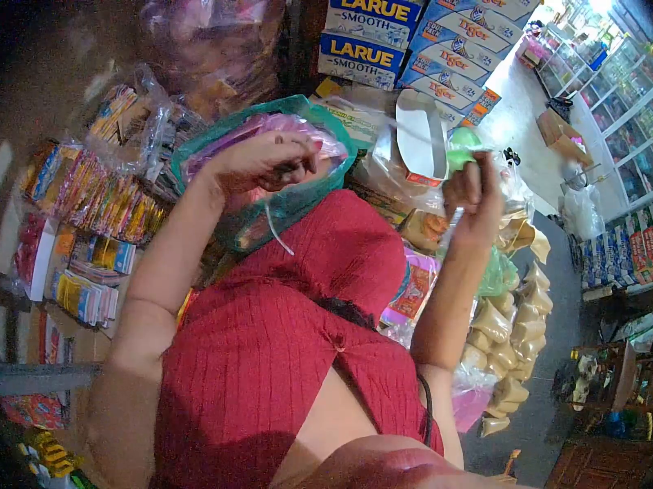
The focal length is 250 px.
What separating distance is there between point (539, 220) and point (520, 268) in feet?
2.09

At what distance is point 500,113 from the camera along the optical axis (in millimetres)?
1544

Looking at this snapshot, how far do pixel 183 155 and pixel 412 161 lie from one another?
49.7 centimetres

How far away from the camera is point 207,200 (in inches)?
10.35

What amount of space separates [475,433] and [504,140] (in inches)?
77.52

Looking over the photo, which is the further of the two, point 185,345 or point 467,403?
point 467,403

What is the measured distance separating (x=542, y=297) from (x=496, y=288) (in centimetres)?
32.8

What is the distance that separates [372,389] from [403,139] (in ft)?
1.85

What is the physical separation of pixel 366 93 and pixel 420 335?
65.2 centimetres

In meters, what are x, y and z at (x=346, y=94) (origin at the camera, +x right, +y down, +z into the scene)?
(0.052, -0.434, 0.631)

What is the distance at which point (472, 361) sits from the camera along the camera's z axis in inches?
30.86

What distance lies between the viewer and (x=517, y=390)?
0.70m

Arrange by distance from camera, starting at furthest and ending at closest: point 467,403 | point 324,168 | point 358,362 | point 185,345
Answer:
point 467,403
point 324,168
point 358,362
point 185,345

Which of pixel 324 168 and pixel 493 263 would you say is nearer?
pixel 324 168

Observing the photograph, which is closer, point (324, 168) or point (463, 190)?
point (463, 190)

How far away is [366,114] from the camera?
1.985 feet

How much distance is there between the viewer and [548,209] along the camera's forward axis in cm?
136.6

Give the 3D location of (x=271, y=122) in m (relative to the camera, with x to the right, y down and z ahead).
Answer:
(-0.102, -0.222, 0.412)

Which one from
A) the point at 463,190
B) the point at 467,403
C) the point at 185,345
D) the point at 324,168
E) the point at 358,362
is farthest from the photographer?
the point at 467,403

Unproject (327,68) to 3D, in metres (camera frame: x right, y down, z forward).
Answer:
(-0.006, -0.529, 0.618)

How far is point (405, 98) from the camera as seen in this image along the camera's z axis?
23.74 inches

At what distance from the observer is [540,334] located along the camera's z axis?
69.2 centimetres

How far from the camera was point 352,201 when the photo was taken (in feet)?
1.77
